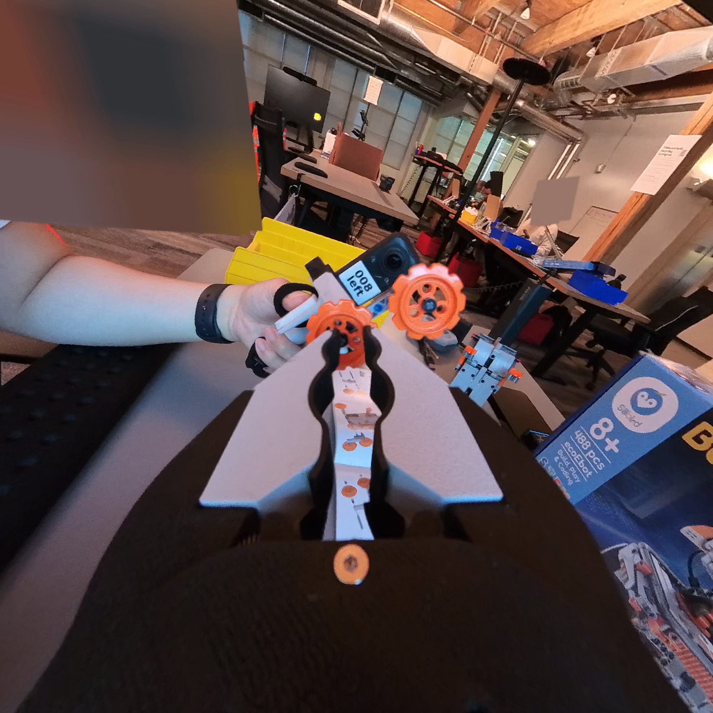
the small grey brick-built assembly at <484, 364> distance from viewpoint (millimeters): 446
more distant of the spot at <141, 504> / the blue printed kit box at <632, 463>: blue printed kit box at <632, 463>
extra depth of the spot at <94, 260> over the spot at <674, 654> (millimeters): 133
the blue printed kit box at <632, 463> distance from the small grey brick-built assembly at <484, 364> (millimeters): 221
